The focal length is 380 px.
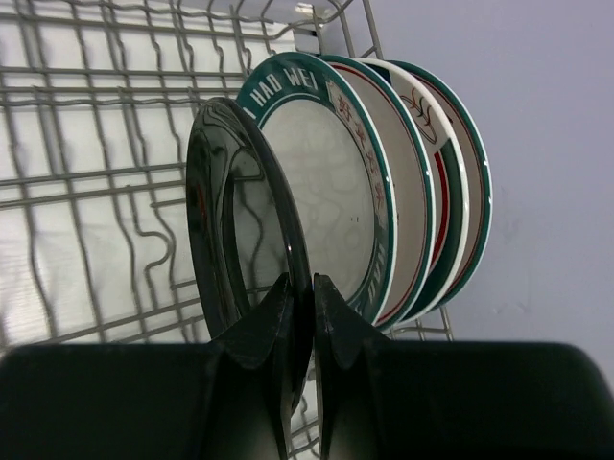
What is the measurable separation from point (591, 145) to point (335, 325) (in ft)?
0.852

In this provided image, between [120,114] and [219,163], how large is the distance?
0.555 ft

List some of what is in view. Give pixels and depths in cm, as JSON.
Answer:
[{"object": "green-rimmed plate", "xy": [326, 192], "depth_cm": 23.5}, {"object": "black plate", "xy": [241, 230], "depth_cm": 20.0}]

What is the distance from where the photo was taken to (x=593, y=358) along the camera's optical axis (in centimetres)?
3.3

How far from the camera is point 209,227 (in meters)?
0.222

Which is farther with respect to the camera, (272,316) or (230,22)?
(230,22)

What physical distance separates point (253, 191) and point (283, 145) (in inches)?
3.58

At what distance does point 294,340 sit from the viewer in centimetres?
11.1

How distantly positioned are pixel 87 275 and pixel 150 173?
94mm

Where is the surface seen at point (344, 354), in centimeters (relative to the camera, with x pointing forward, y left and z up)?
(6.9, -0.8, -2.3)

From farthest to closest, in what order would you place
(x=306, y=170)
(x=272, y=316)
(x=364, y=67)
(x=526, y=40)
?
1. (x=526, y=40)
2. (x=306, y=170)
3. (x=364, y=67)
4. (x=272, y=316)

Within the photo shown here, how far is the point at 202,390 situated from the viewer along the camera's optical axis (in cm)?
3.6

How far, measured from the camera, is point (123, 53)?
12.46 inches

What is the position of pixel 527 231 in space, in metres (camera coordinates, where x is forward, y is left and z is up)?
(0.295, -0.176, -0.002)

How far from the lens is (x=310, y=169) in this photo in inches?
9.61

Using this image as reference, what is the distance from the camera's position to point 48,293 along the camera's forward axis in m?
0.267

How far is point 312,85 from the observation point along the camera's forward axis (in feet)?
0.743

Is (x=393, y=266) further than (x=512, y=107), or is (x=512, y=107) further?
(x=512, y=107)
